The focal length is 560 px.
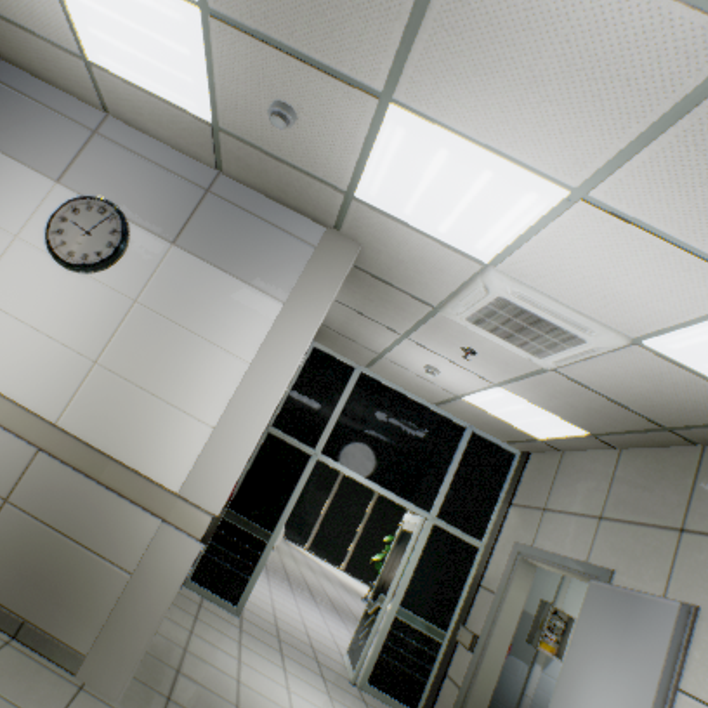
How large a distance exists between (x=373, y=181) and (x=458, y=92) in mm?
968

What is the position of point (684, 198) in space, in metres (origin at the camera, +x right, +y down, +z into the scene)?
(1.35, -0.66, 2.43)

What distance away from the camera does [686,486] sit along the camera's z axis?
4695 mm

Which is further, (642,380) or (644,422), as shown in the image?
(644,422)

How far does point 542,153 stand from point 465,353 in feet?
9.05

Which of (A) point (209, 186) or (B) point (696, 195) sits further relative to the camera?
(A) point (209, 186)

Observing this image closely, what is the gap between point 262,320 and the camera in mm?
3901

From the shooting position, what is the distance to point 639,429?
5.02m

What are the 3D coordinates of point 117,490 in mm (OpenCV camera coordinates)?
(-1516, 853, 3468)

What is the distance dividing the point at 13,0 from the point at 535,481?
6.76 m

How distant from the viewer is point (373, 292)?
486 centimetres

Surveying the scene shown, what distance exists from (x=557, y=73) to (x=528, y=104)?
0.66ft

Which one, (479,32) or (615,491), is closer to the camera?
(479,32)

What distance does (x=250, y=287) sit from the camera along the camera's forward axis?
3927mm

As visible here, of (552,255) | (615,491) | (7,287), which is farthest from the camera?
(615,491)

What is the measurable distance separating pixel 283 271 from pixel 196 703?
3.01 metres

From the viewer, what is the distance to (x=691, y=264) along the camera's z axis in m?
2.80

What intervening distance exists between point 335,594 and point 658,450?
961 centimetres

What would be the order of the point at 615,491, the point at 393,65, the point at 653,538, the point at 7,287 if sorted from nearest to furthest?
the point at 393,65 < the point at 7,287 < the point at 653,538 < the point at 615,491

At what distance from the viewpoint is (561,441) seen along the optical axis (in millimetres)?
6350

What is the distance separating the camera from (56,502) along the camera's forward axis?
3.43 meters

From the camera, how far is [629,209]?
2.62m

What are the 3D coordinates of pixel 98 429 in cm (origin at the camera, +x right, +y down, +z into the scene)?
(-170, 49, 356)
